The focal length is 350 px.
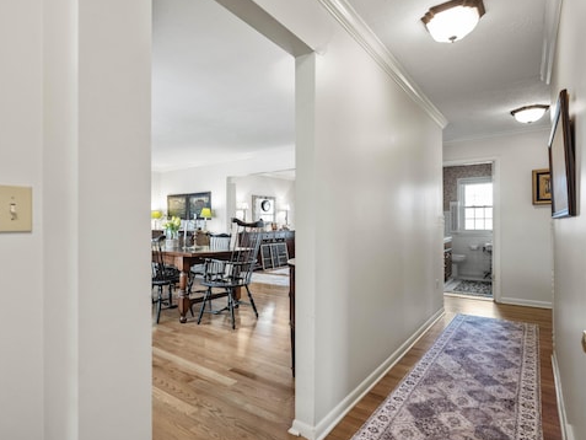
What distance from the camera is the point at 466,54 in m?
2.79

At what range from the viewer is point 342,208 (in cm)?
215

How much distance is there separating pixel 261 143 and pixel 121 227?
518cm

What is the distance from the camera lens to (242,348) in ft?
10.2

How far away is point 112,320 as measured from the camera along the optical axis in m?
0.96

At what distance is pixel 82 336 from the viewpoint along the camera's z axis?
0.90 meters

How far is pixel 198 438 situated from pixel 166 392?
0.59 metres

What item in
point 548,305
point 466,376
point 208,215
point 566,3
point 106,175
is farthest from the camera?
point 208,215

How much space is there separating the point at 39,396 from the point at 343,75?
6.94 feet

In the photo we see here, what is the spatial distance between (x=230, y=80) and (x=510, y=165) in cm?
416

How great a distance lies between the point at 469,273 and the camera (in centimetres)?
753

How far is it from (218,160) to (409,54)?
17.3ft

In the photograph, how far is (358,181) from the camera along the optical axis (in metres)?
2.35

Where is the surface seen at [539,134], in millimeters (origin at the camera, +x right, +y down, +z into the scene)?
(3359, -1163, 4959)

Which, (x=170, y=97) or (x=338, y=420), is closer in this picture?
(x=338, y=420)

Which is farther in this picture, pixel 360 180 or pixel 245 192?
pixel 245 192

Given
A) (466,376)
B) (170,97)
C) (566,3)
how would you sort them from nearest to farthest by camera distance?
1. (566,3)
2. (466,376)
3. (170,97)

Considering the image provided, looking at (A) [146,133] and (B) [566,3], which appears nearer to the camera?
(A) [146,133]

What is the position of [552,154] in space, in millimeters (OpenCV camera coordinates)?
(1609, -408, 2263)

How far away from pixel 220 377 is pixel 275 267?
241 inches

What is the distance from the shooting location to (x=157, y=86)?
3434 millimetres

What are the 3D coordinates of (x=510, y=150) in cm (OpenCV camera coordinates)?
(309, -99, 516)

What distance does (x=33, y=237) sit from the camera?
2.85ft
